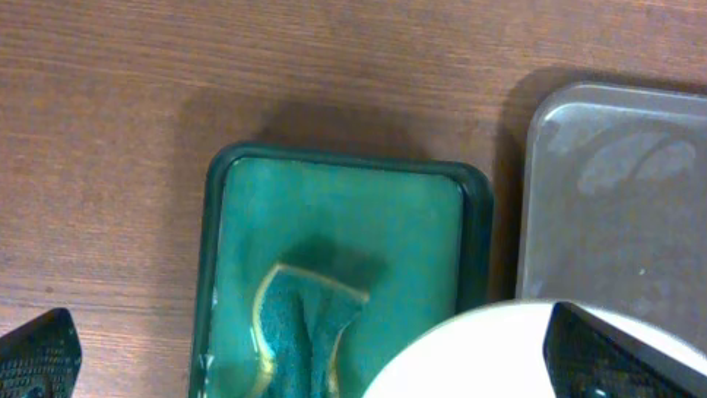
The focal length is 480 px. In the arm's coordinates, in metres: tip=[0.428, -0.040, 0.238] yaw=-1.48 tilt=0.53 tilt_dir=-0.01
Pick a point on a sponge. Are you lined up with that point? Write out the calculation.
Sponge: at (306, 308)
Where the gripper would land: (291, 238)
Error right in the image ≈ 0.010 m
Error up in the image ≈ -0.044 m
Image right, in the arm's axes = (cos(yaw), sin(yaw)) = (cos(-1.48), sin(-1.48)) = (0.091, -0.996)
Image up, in the arm's axes = (-sin(yaw), cos(yaw)) = (0.996, 0.091)
Move = error right × image right + error up × image up = 0.010 × (0.091, -0.996) + (-0.044) × (0.996, 0.091) = (-0.043, -0.014) m
Goal = tip + move = (0.428, -0.040) + (-0.043, -0.014) = (0.385, -0.054) m
Length of the move = √((-0.043)² + (-0.014)²) = 0.045 m
Lined up (within 0.02 m)? 0.045 ≥ 0.02, so no
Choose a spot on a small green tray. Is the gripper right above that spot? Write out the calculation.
Small green tray: at (457, 171)
Where the gripper would land: (291, 238)
Error right in the image ≈ 0.114 m
Error up in the image ≈ 0.048 m
Image right, in the arm's axes = (cos(yaw), sin(yaw)) = (cos(-1.48), sin(-1.48)) = (0.091, -0.996)
Image up, in the arm's axes = (-sin(yaw), cos(yaw)) = (0.996, 0.091)
Move = error right × image right + error up × image up = 0.114 × (0.091, -0.996) + 0.048 × (0.996, 0.091) = (0.058, -0.109) m
Goal = tip + move = (0.428, -0.040) + (0.058, -0.109) = (0.486, -0.149) m
Length of the move = √(0.058² + (-0.109)²) = 0.123 m
Lined up (within 0.02 m)? 0.123 ≥ 0.02, so no
